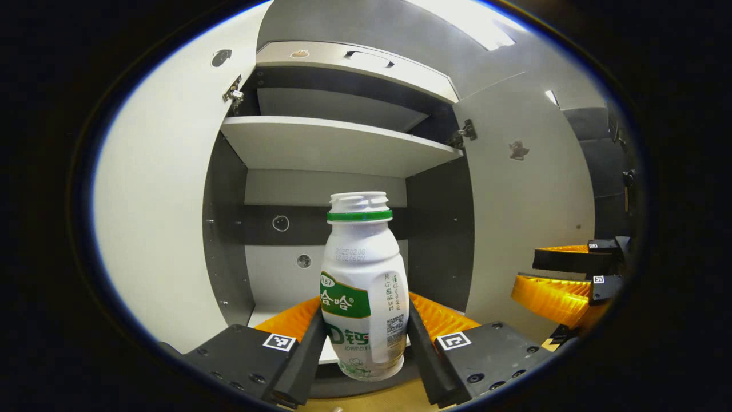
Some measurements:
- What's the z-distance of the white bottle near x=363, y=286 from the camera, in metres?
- 0.08m
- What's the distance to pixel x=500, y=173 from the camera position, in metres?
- 0.27m
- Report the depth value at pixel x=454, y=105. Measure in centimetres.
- 35cm
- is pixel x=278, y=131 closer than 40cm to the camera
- yes
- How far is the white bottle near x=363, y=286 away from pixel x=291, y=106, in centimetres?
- 52cm
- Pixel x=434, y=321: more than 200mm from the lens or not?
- no
